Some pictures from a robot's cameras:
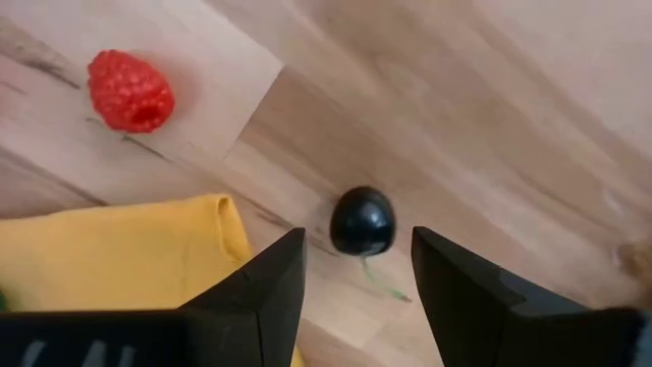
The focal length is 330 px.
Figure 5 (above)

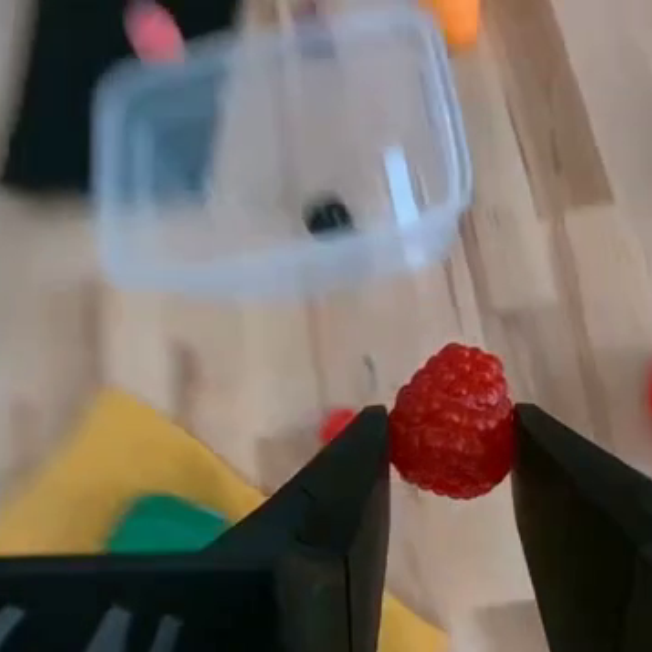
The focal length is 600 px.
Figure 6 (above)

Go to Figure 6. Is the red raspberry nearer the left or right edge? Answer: Right
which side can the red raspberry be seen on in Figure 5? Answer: Left
